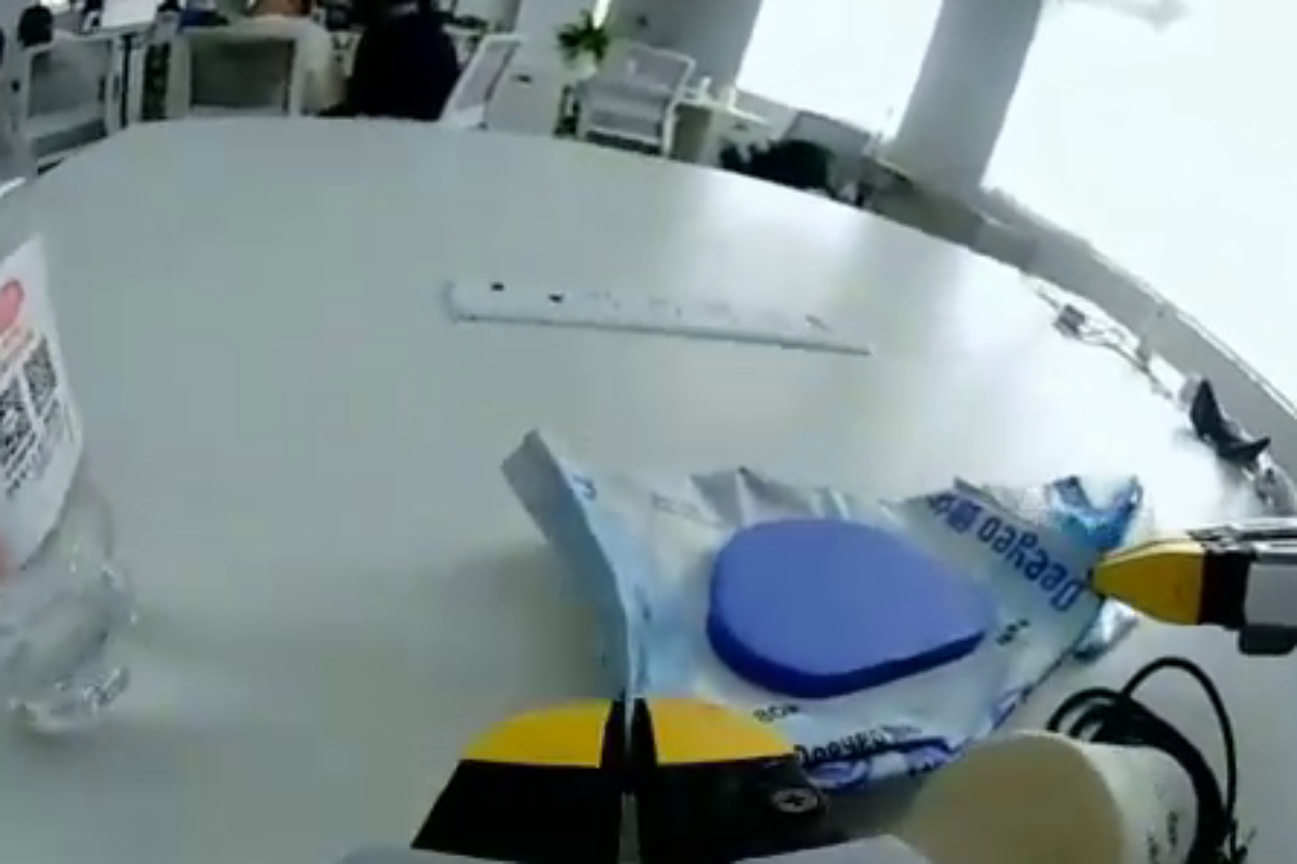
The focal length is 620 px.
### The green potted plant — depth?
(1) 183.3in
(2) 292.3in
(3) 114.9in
(3)

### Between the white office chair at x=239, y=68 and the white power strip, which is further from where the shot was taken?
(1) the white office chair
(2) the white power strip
(1)

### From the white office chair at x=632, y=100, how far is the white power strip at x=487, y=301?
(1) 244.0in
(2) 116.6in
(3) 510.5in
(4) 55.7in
(2)

